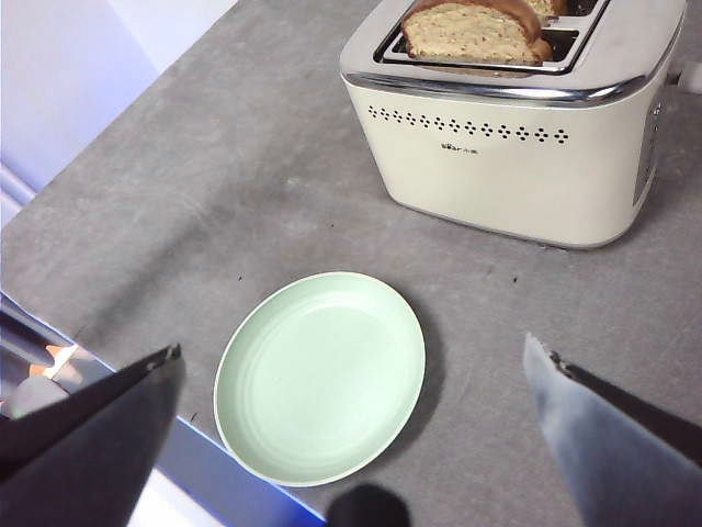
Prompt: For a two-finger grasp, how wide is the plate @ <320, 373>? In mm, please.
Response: Roughly 194 millimeters

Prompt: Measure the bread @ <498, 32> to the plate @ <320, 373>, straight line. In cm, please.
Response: Roughly 31.2 centimeters

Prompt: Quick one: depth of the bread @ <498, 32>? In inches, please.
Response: Roughly 13.5 inches

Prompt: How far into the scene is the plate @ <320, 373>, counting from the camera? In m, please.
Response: Roughly 0.453 meters

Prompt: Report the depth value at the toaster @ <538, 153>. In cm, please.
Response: Roughly 36.4 centimeters

